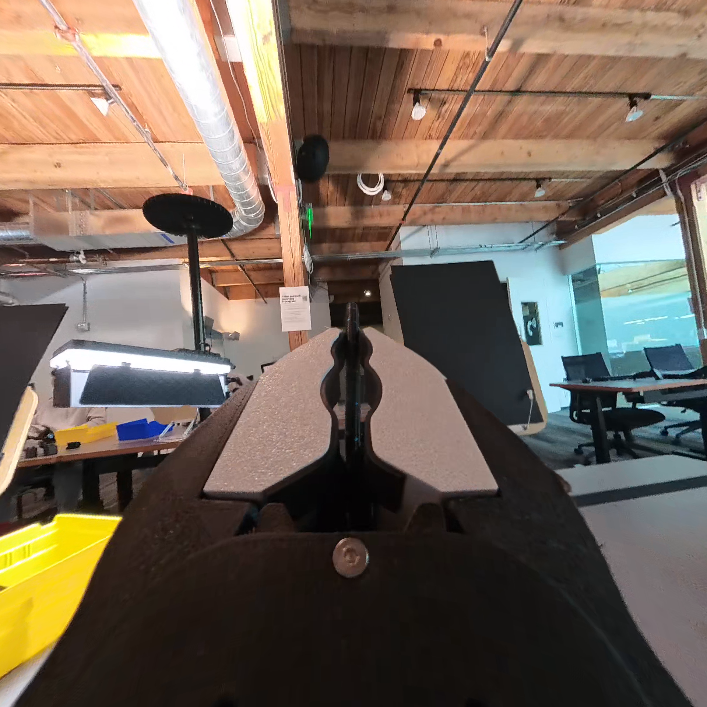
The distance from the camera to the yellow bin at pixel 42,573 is 0.4 m.
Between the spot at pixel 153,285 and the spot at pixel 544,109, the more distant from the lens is the spot at pixel 153,285.
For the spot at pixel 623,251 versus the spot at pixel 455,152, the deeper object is the spot at pixel 623,251.
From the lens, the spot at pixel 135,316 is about 4.6 m away.
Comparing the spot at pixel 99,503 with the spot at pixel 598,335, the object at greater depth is the spot at pixel 598,335.
